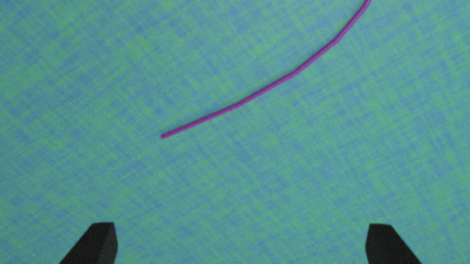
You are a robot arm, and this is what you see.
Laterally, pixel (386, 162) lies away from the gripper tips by fourteen centimetres right.
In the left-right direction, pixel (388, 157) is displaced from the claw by fourteen centimetres right.
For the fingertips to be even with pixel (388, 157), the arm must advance twenty-six centimetres.
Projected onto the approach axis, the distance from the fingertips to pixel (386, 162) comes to twenty-six centimetres.
